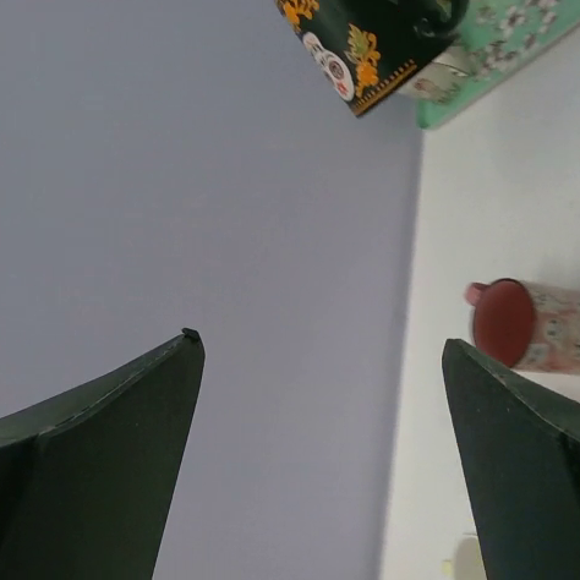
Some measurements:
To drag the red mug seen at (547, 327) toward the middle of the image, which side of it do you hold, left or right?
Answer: Left
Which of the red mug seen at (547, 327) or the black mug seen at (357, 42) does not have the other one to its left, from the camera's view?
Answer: The black mug
